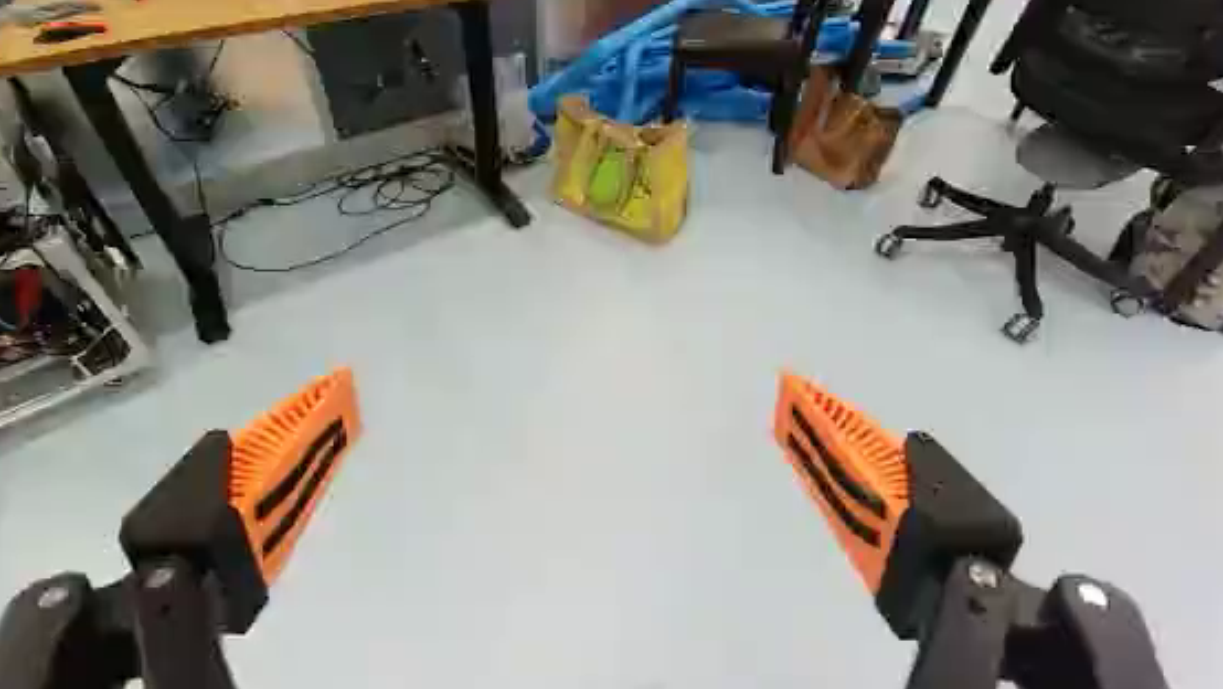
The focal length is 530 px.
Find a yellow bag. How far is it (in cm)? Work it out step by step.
Pixel: (621, 175)
Endpoints: (605, 222), (631, 125)
Span in pixels = sqrt((631 - 605)^2 + (222 - 125)^2) = 100 px
Physical span ≈ 29.9 cm
Distance from the camera = focal length * physical span / span in pixels = 530 * 29.9 / 100 = 158.5 cm
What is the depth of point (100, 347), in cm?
113.9
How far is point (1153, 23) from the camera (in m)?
1.082
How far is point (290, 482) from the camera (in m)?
0.138
